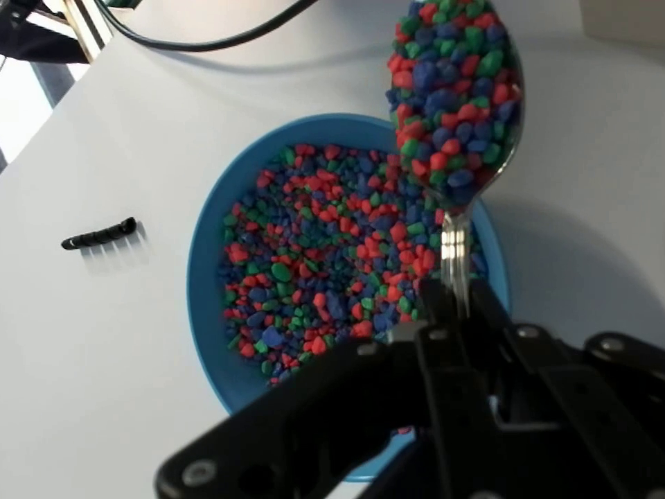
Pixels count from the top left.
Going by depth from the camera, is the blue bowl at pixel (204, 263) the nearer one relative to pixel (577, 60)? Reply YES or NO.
NO.
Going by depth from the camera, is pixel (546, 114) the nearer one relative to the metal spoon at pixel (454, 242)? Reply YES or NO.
NO.
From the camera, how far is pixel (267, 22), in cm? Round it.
33 centimetres.
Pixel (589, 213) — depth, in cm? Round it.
24 centimetres.
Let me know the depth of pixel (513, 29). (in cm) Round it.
26 centimetres.
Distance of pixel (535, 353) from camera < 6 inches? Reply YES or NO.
YES.
